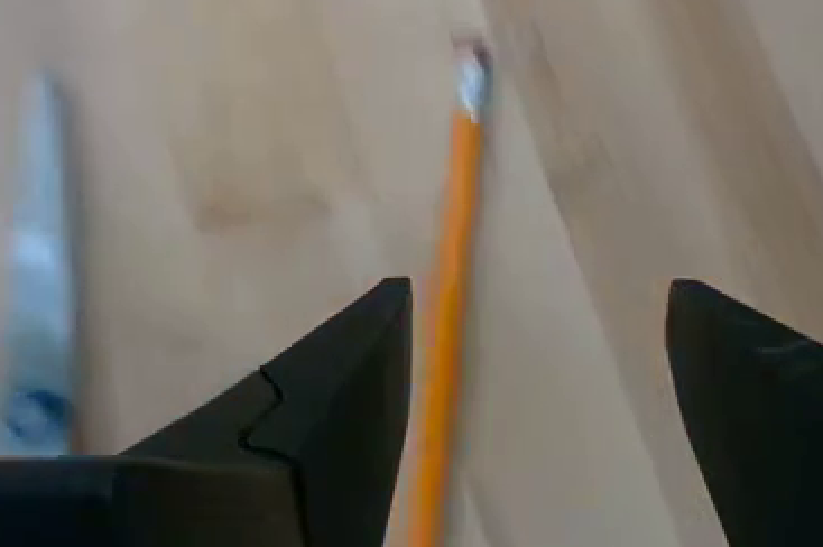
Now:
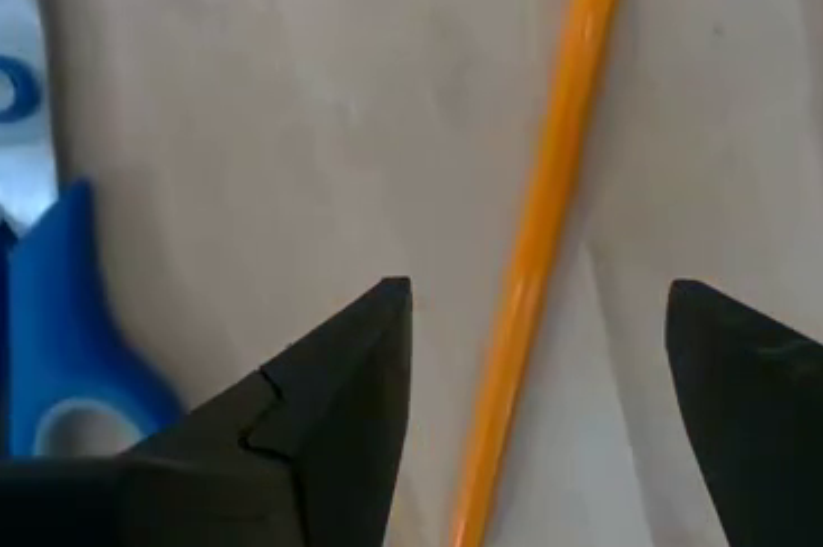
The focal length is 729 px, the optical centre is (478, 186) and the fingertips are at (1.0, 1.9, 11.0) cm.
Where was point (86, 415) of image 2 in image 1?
out of view
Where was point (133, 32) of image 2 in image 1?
[133, 362]
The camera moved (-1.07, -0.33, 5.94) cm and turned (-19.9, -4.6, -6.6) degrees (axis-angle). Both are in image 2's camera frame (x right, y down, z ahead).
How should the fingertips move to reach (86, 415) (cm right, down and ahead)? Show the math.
Same point in image 1: out of view, so can't triangulate
Depth by eye ≈ 12.9 cm
Right of the camera = (x − centre x) × depth / focal length = (86 − 478) × 12.9 / 729 = -6.9 cm
Down from the camera = (y − centre y) × depth / focal length = (415 − 186) × 12.9 / 729 = 4.1 cm
From the fingertips = (right, down, depth) − fingertips = (-6.9, 4.1, 12.9) − (1.0, 1.9, 11.0) = (-7.9, 2.2, 1.9) cm
Between the fingers? no
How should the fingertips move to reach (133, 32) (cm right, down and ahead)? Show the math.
Same point in image 1: (133, 362)
Lens distortion: small
With the camera's turn undone = (133, 362) rotated by (19.9, 4.6, 6.6) degrees = (204, 68)
Disparity in x = 204 − 133 = 71 px
Pixels from centre = 204 − 478 = -274 px
Depth = (focal length × move right − pixels from centre × move ahead) / disparity = (729 × (-1.07) − (-274) × 5.94) / 71 = (-780.03 − (-1627.56)) / 71 = 847.53 / 71 = 11.9 cm
Right of the camera = (x − centre x) × depth / focal length = (133 − 478) × 11.9 / 729 = -5.6 cm
Down from the camera = (y − centre y) × depth / focal length = (32 − 186) × 11.9 / 729 = -2.5 cm
From the fingertips = (right, down, depth) − fingertips = (-5.6, -2.5, 11.9) − (1.0, 1.9, 11.0) = (-6.6, -4.4, 0.9) cm
Between the fingers? no
